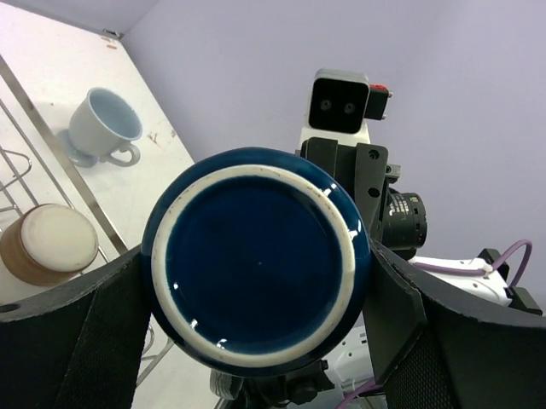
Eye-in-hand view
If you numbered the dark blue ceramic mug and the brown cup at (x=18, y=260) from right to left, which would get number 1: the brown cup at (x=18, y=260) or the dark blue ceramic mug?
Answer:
the dark blue ceramic mug
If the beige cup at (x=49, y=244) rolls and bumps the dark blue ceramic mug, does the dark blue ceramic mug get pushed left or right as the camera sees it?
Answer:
right
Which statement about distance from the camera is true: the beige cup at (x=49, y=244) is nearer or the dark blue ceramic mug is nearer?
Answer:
the dark blue ceramic mug is nearer
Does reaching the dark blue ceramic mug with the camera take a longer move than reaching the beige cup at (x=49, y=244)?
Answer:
no
